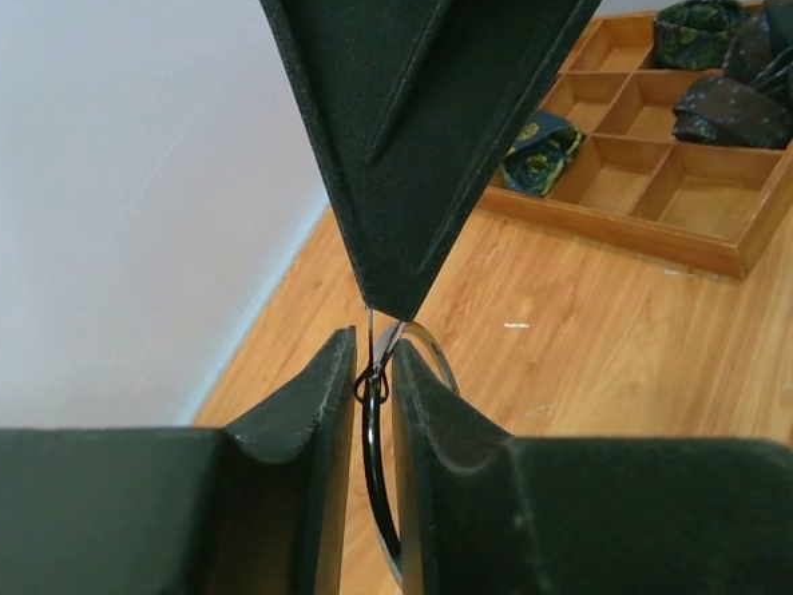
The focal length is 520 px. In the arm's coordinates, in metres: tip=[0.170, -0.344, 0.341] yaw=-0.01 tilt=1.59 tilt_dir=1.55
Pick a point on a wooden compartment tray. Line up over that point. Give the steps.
Wooden compartment tray: at (696, 206)
Going straight down, the gripper lands at: (656, 574)
Offset right in the picture ~ 0.125 m
Offset up in the picture ~ 0.276 m
Picture right, in the arm's axes = (cos(yaw), sin(yaw)) = (cos(-0.01), sin(-0.01)) = (1.000, -0.010)
Picture up, in the arm's axes = (-sin(yaw), cos(yaw)) = (0.010, 1.000)
Move = offset right * picture right + offset up * picture up = 0.125 * (1.000, -0.010) + 0.276 * (0.010, 1.000) = (0.128, 0.275) m
Goal = tip + move = (0.170, -0.344) + (0.128, 0.275) = (0.298, -0.069) m
Distance to move = sqrt(0.128**2 + 0.275**2) = 0.303 m
Lined up already (within 0.02 m)? 0.303 >= 0.02, so no
